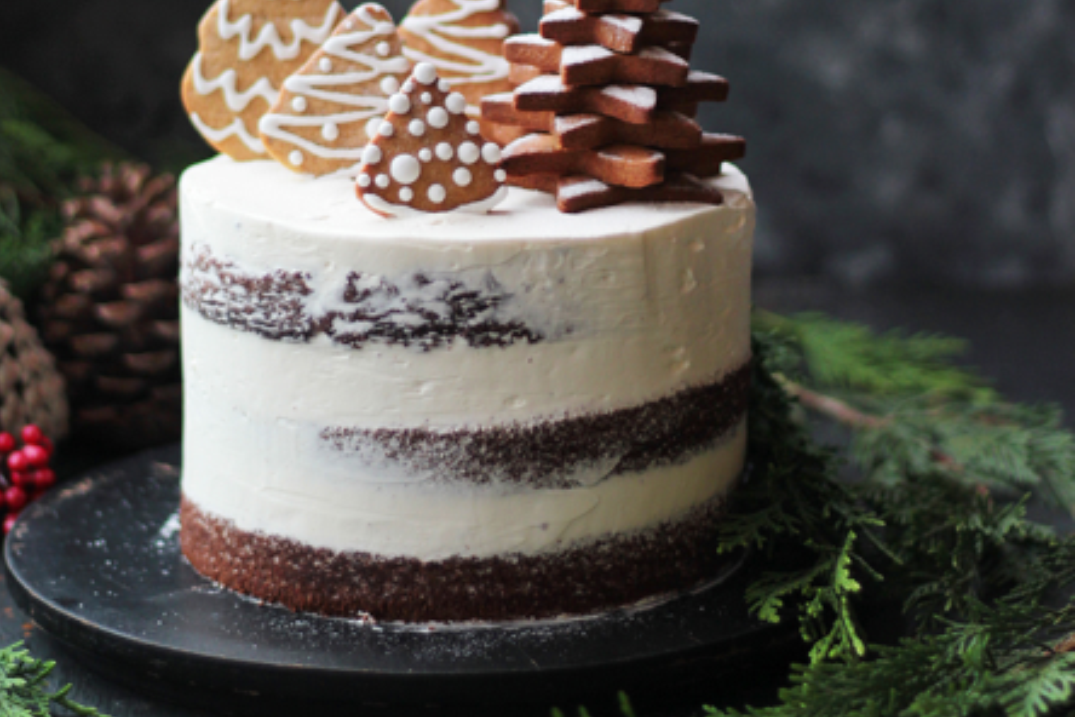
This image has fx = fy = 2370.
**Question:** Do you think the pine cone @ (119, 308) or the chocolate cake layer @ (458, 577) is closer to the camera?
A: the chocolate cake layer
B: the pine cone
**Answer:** A

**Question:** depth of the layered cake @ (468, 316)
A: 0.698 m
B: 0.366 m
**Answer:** A

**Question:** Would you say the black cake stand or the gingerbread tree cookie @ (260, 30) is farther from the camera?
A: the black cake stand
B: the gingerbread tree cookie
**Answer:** B

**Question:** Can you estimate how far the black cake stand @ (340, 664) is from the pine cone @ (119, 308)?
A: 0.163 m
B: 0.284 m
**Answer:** B

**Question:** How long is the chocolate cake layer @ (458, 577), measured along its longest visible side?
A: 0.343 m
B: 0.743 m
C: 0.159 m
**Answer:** C

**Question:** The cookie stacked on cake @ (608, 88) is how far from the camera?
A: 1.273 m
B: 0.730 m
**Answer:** B

